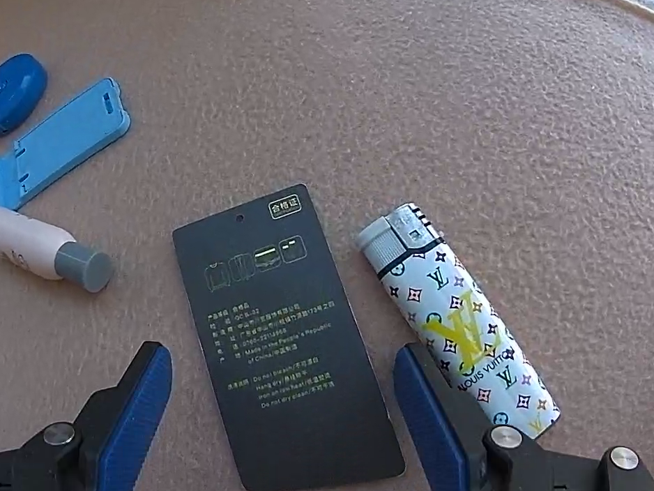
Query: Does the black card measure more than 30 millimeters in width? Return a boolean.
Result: True
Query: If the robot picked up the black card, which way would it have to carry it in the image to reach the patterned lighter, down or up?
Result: Up.
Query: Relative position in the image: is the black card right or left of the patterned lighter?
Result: Left.
